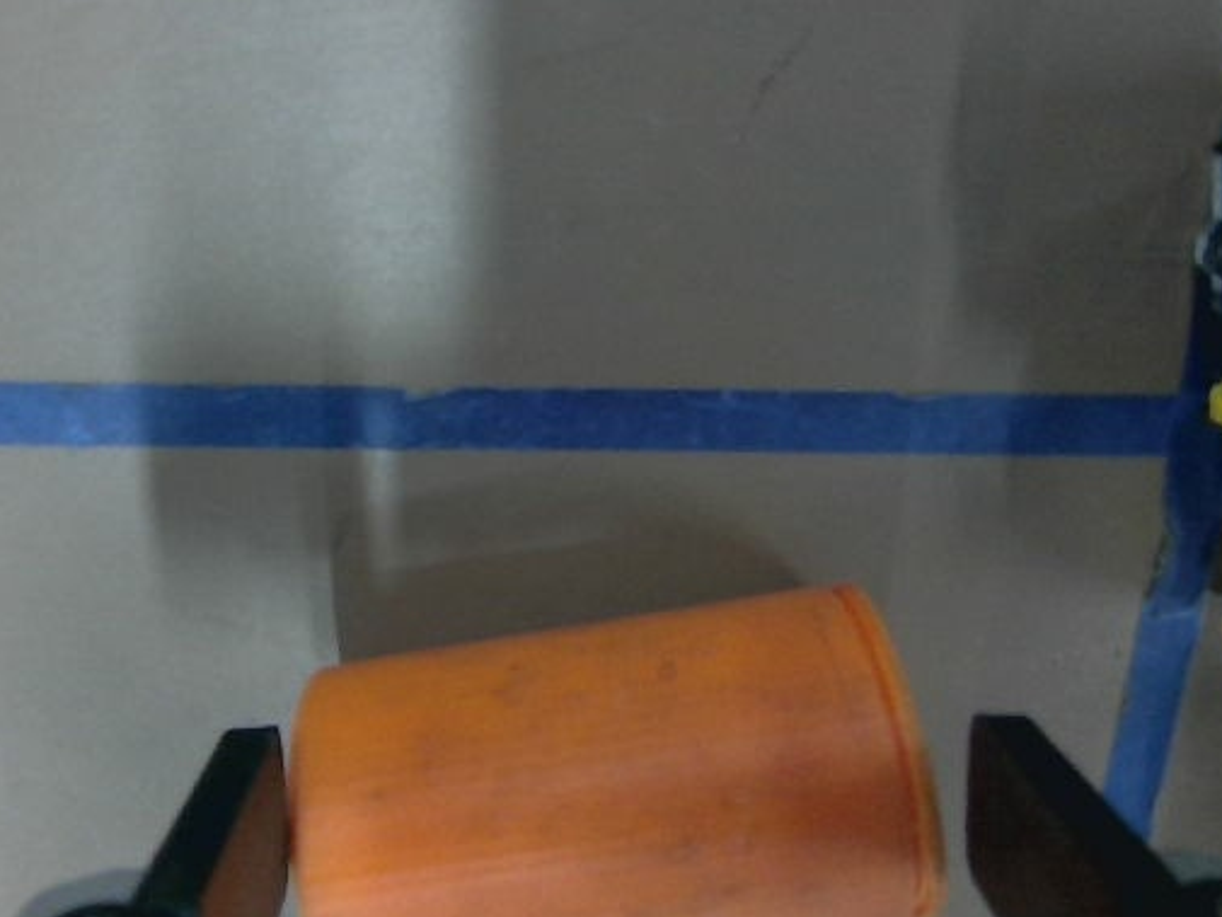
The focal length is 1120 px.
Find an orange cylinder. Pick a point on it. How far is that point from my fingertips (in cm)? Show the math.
Where the fingertips would meet: at (616, 747), depth ~ 16.0 cm
Orange cylinder: at (702, 763), depth ~ 14.1 cm
Ahead = object depth - fingertip depth = 14.1 - 16.0 = -1.9 cm
Right of the fingertips ~ 0.9 cm
Down from the fingertips ~ -0.5 cm
Straight-line distance = sqrt(ahead**2 + right**2 + down**2) = sqrt((-1.9)**2 + 0.9**2 + (-0.5)**2) = 2.2 cm
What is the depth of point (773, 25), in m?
0.153
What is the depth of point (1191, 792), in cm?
18.9
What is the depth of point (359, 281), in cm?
16.1
